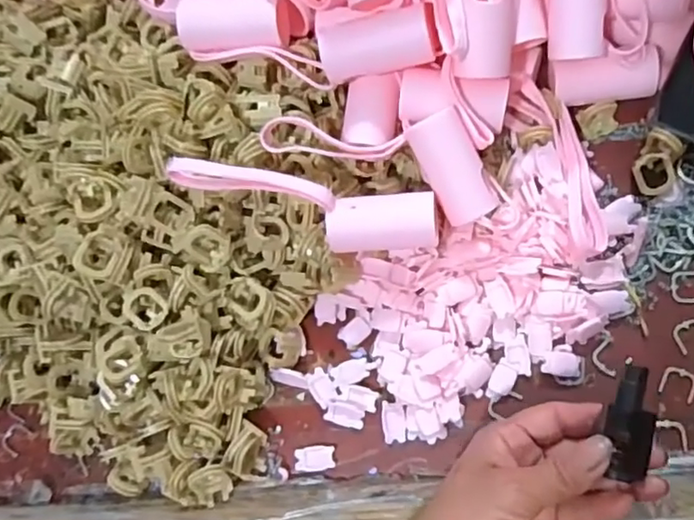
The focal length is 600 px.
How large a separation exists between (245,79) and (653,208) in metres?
0.263

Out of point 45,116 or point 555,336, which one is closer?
point 555,336

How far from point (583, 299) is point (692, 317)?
0.064 metres

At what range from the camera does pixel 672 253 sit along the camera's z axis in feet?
1.110

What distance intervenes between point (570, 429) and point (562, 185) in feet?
0.486

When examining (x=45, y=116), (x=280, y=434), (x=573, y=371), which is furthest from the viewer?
(x=45, y=116)

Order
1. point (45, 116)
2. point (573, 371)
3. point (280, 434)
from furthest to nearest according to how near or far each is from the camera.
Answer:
point (45, 116) > point (280, 434) > point (573, 371)

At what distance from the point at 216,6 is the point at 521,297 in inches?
9.79

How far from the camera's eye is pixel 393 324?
1.191ft

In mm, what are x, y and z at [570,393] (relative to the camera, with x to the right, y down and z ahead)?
(134, 79, 342)

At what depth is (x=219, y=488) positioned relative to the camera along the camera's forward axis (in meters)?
0.362

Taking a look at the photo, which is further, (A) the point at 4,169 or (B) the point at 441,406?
(A) the point at 4,169

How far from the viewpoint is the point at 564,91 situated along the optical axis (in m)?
0.358

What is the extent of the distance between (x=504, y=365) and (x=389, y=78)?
0.183 metres

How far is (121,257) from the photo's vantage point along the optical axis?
35.9cm

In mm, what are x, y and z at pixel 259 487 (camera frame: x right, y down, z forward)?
(-51, 138, 364)

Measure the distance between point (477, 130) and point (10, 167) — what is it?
0.291m

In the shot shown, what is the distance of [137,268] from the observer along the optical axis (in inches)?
14.41

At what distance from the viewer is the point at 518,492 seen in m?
0.259

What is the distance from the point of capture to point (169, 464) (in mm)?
363

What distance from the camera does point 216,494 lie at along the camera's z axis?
14.22 inches

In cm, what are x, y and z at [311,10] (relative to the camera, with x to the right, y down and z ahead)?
(-2.0, -15.2, 37.4)

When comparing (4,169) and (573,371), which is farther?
(4,169)
